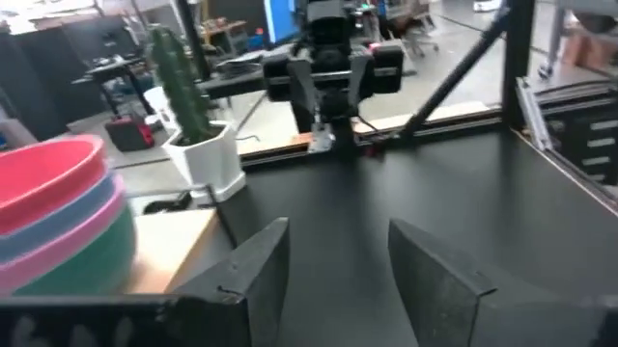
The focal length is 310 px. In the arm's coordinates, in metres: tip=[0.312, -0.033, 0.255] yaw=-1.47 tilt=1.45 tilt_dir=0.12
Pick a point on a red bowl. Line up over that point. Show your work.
Red bowl: at (50, 170)
Going straight down, the gripper lands: below the image
Gap right in the image ≈ -0.244 m
Gap up in the image ≈ 0.154 m
Image right, in the arm's axes = (cos(yaw), sin(yaw)) = (cos(-1.47), sin(-1.47)) = (0.101, -0.995)
Image up, in the arm's axes = (-sin(yaw), cos(yaw)) = (0.995, 0.101)
Move = gap right × image right + gap up × image up = -0.244 × (0.101, -0.995) + 0.154 × (0.995, 0.101) = (0.129, 0.258) m
New position = tip + move = (0.312, -0.033) + (0.129, 0.258) = (0.441, 0.225) m
Length of the move = √(0.129² + 0.258²) = 0.288 m
Already lined up (within 0.02 m)? 0.288 ≥ 0.02, so no
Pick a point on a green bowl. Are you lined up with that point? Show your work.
Green bowl: at (93, 274)
Going straight down, the gripper lands: below the image
Gap right in the image ≈ -0.194 m
Gap up in the image ≈ 0.087 m
Image right, in the arm's axes = (cos(yaw), sin(yaw)) = (cos(-1.47), sin(-1.47)) = (0.101, -0.995)
Image up, in the arm's axes = (-sin(yaw), cos(yaw)) = (0.995, 0.101)
Move = gap right × image right + gap up × image up = -0.194 × (0.101, -0.995) + 0.087 × (0.995, 0.101) = (0.067, 0.202) m
New position = tip + move = (0.312, -0.033) + (0.067, 0.202) = (0.379, 0.169) m
Length of the move = √(0.067² + 0.202²) = 0.213 m
Lined up (within 0.02 m)? 0.213 ≥ 0.02, so no
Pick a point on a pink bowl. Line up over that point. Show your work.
Pink bowl: at (37, 261)
Going straight down, the gripper lands: below the image
Gap right in the image ≈ -0.198 m
Gap up in the image ≈ 0.063 m
Image right, in the arm's axes = (cos(yaw), sin(yaw)) = (cos(-1.47), sin(-1.47)) = (0.101, -0.995)
Image up, in the arm's axes = (-sin(yaw), cos(yaw)) = (0.995, 0.101)
Move = gap right × image right + gap up × image up = -0.198 × (0.101, -0.995) + 0.063 × (0.995, 0.101) = (0.043, 0.203) m
New position = tip + move = (0.312, -0.033) + (0.043, 0.203) = (0.355, 0.170) m
Length of the move = √(0.043² + 0.203²) = 0.208 m
Already lined up (within 0.02 m)? 0.208 ≥ 0.02, so no
